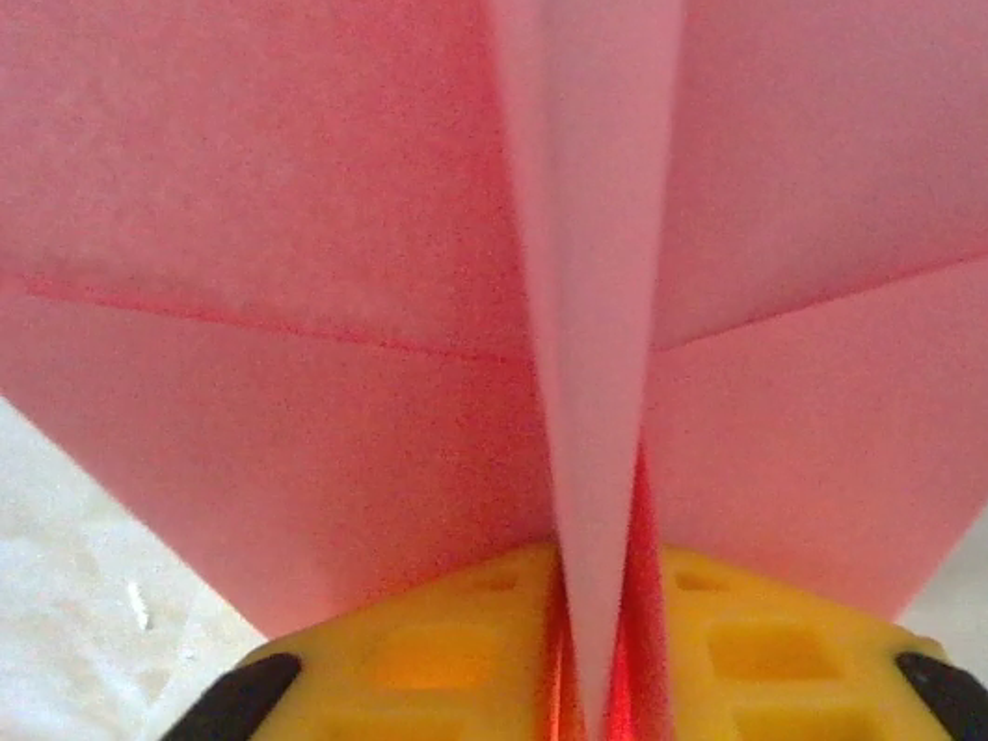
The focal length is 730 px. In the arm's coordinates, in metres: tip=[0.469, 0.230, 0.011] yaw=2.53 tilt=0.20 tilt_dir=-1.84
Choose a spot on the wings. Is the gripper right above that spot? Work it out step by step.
Wings: pixel (280, 127)
Where the gripper would land: (600, 578)
Gap right in the picture ≈ -0.034 m
Gap up in the picture ≈ 0.057 m
Picture right, in the arm's axes = (cos(yaw), sin(yaw)) = (cos(2.53), sin(2.53)) = (-0.819, 0.574)
Picture up, in the arm's axes = (-sin(yaw), cos(yaw)) = (-0.574, -0.819)
Move = gap right × picture right + gap up × picture up = -0.034 × (-0.819, 0.574) + 0.057 × (-0.574, -0.819) = (-0.005, -0.066) m
Target = tip + move = (0.469, 0.230) + (-0.005, -0.066) = (0.464, 0.164) m
Distance to move = √((-0.005)² + (-0.066)²) = 0.066 m
Lined up (within 0.02 m)? 0.066 ≥ 0.02, so no
